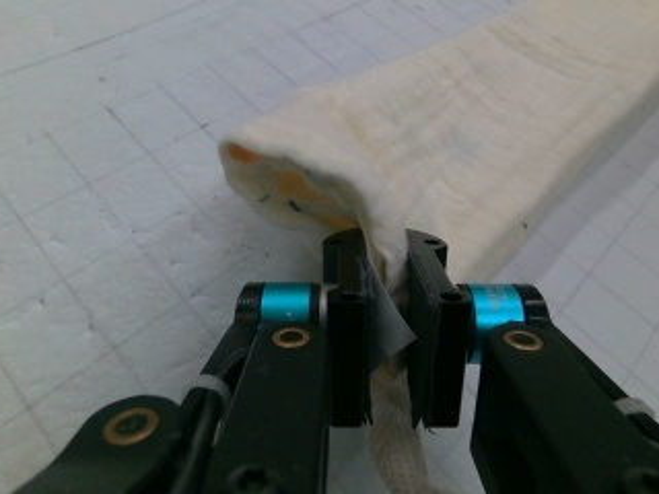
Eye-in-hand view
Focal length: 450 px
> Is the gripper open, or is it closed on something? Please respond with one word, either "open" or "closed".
Closed
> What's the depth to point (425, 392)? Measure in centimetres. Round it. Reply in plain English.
The z-distance from the camera to point (425, 392) is 8 cm.
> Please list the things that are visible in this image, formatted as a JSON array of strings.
["robotic gripper", "cream-coloured fabric", "white surface with grid lines"]
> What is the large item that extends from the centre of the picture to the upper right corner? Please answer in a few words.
A cream-coloured piece of fabric
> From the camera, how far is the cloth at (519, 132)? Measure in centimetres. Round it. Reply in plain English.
Along the camera's viewing axis, the cloth at (519, 132) is 13 cm out.
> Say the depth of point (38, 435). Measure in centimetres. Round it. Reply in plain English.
The distance between the lens and point (38, 435) is 10 cm.
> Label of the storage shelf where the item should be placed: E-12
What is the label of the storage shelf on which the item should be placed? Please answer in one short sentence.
The item should be placed on the storage shelf labelled E-12.
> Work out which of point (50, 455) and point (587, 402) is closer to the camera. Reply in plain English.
Measured from the camera, the closer of point (50, 455) and point (587, 402) is point (587, 402).
